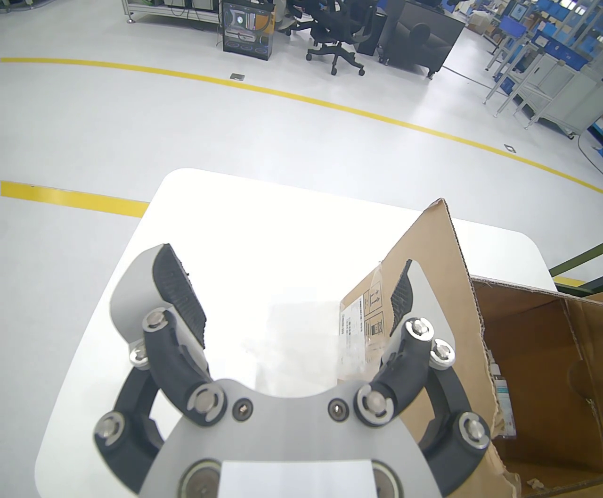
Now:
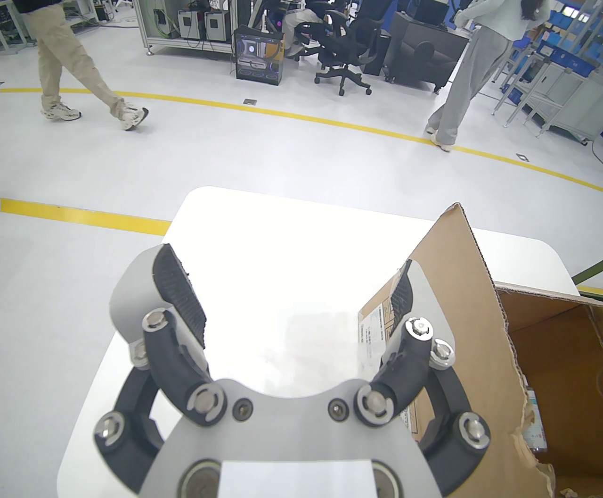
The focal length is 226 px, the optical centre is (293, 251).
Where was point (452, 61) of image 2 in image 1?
[448, 45]
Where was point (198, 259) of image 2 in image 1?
[176, 245]
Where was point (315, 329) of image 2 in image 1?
[297, 319]
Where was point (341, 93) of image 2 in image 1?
[333, 72]
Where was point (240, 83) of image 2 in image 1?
[227, 56]
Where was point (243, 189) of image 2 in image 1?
[229, 171]
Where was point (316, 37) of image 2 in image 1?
[309, 11]
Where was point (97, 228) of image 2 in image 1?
[73, 210]
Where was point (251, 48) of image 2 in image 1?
[240, 19]
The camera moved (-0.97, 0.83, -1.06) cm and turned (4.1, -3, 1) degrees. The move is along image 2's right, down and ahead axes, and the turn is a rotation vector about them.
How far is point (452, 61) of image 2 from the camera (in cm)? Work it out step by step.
Same point in image 1: (448, 45)
Lens distortion: too large to triangulate
Depth ≈ 246.5 cm
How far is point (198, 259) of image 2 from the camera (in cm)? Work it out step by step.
Same point in image 1: (176, 245)
Lens distortion: small
Without the rotation = (176, 245) rotated by (-4.1, 3, -1) degrees = (191, 263)
Disparity in x = 191 - 198 = -7 px, too small to triangulate
Depth ≈ 43.5 cm
